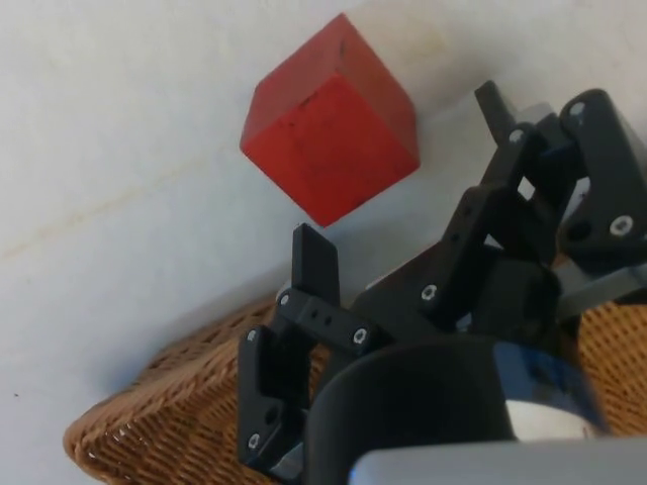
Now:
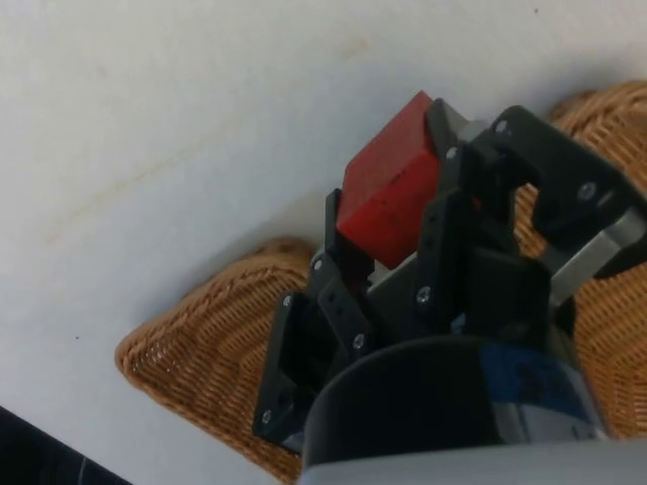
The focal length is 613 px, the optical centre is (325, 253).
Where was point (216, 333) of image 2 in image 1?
[197, 400]
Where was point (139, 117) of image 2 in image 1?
[104, 132]
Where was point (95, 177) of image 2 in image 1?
[40, 207]
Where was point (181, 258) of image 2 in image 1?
[155, 310]
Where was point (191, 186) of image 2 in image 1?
[174, 224]
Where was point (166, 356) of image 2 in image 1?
[131, 432]
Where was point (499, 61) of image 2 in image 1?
[627, 81]
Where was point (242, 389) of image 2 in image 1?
[225, 464]
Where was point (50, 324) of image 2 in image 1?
out of view
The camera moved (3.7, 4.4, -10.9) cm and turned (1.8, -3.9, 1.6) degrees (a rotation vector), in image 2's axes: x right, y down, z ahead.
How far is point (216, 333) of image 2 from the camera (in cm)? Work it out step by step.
In image 1: (197, 400)
Lens distortion: small
With the camera's turn undone = (197, 400) rotated by (-1.8, 3.9, -1.6) degrees = (244, 422)
Shift in y = 422 - 333 = 89 px
Pixels from centre = 422 - 253 = 169 px
Depth = (focal length * move down - pixels from centre * move ahead) / shift = (613 * 4.4 - 169 * (-10.9)) / 89 = (2697.2 - (-1842.1)) / 89 = 4539.3 / 89 = 51.0 cm
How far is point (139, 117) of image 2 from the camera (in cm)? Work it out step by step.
In image 1: (104, 132)
Lens distortion: small
With the camera's turn undone = (104, 132) rotated by (-1.8, 3.9, -1.6) degrees = (148, 160)
Shift in y = 160 - 117 = 43 px
Pixels from centre = 160 - 253 = -93 px
Depth = (focal length * move down - pixels from centre * move ahead) / shift = (613 * 4.4 - (-93) * (-10.9)) / 43 = (2697.2 - 1013.7) / 43 = 1683.5 / 43 = 39.2 cm
